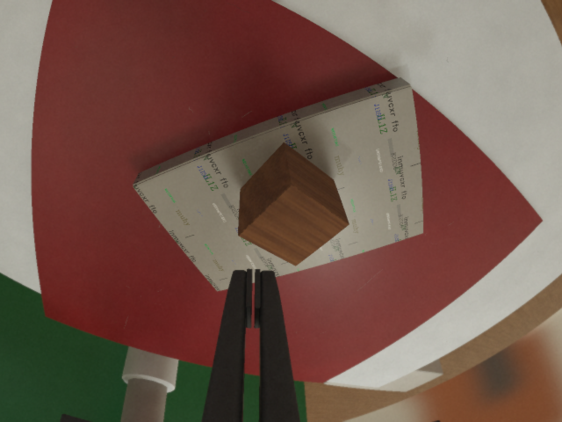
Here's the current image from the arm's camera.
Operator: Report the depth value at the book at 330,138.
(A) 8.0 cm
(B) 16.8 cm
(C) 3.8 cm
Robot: B
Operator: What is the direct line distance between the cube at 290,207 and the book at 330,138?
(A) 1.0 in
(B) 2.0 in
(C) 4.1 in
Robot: B
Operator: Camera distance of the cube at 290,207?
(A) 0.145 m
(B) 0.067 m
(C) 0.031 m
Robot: A
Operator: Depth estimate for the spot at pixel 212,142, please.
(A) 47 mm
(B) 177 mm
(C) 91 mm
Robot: B
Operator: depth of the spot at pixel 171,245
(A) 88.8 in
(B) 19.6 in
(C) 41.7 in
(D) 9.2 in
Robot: D
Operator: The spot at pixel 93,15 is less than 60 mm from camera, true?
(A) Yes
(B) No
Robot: B
